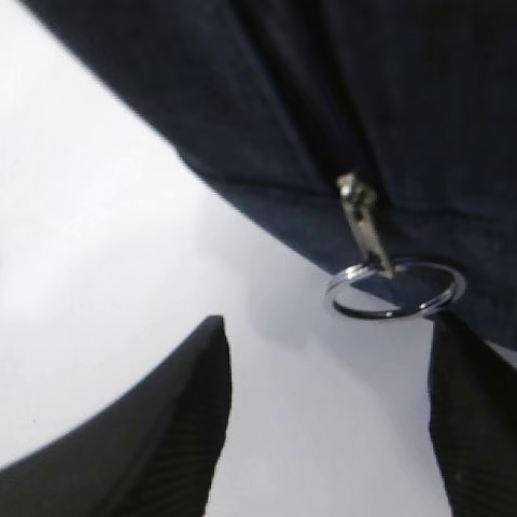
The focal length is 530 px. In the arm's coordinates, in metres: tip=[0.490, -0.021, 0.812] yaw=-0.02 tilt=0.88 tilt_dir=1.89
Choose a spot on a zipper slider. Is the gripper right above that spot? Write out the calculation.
Zipper slider: pixel (358, 196)
Where the gripper would land: (393, 381)
Gap right in the image ≈ 0.022 m, after correcting for the viewing angle (in raw pixels, the point is left of the landing spot)
Gap up in the image ≈ 0.014 m
Image right, in the arm's axes = (cos(yaw), sin(yaw)) = (cos(-0.02), sin(-0.02)) = (1.000, -0.020)
Image up, in the arm's axes = (-sin(yaw), cos(yaw)) = (0.020, 1.000)
Move = gap right × image right + gap up × image up = 0.022 × (1.000, -0.020) + 0.014 × (0.020, 1.000) = (0.022, 0.014) m
New position = tip + move = (0.490, -0.021) + (0.022, 0.014) = (0.512, -0.007) m
Length of the move = √(0.022² + 0.014²) = 0.026 m
Lined up (within 0.02 m)? 0.026 ≥ 0.02, so no
